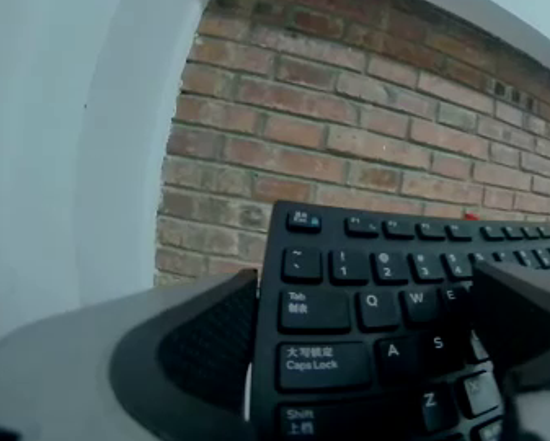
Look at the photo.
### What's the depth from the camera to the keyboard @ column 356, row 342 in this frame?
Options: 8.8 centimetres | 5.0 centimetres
8.8 centimetres

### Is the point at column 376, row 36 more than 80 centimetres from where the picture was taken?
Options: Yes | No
No

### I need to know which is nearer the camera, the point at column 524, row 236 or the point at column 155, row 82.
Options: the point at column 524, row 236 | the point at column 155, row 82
the point at column 524, row 236

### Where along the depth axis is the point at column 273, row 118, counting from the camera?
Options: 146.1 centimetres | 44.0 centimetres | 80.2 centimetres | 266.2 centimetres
44.0 centimetres

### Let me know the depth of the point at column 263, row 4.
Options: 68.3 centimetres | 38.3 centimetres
38.3 centimetres

